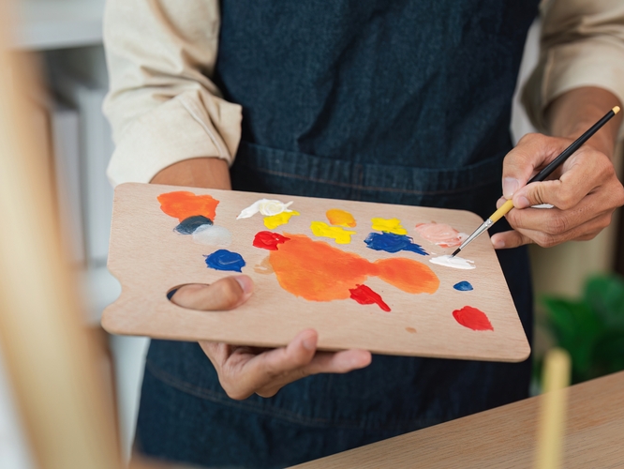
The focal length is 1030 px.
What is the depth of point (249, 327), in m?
0.705
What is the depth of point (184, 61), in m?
0.957
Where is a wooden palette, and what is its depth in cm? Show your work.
Pixel: (286, 311)
Edges: (110, 255), (514, 308)
Span in pixels = √((514 − 110)² + (308 − 255)²) = 407 px
Real span ≈ 29.5 cm
Depth = focal length × real span / span in pixels = 1030 × 29.5 / 407 = 74.7 cm
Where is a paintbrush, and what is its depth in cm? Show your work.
Pixel: (540, 177)
Edges: (452, 256), (620, 108)
Span in pixels = √((620 − 452)² + (256 − 108)²) = 224 px
Real span ≈ 18.5 cm
Depth = focal length × real span / span in pixels = 1030 × 18.5 / 224 = 85.1 cm
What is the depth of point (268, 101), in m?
0.979
